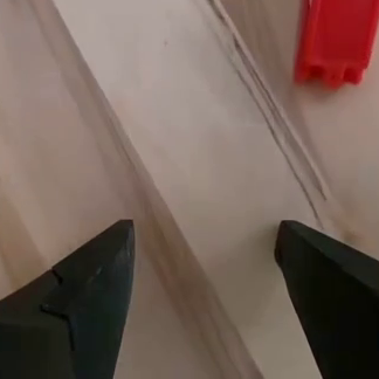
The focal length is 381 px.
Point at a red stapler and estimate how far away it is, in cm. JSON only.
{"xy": [343, 14], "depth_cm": 9.1}
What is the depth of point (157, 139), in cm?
10.8
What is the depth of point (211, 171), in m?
0.11
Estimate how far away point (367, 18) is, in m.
0.09
